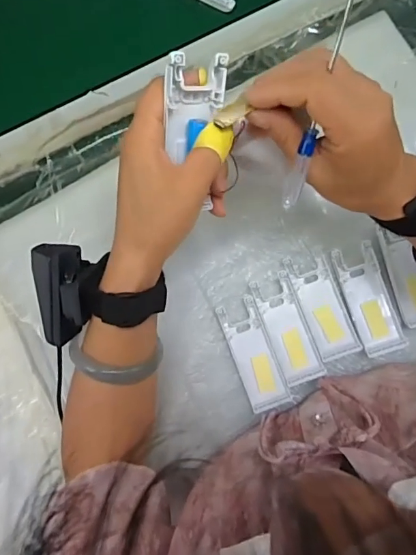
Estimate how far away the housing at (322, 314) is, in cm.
43.0
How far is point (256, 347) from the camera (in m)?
0.428
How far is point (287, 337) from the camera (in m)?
0.422
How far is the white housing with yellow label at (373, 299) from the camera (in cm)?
42.3
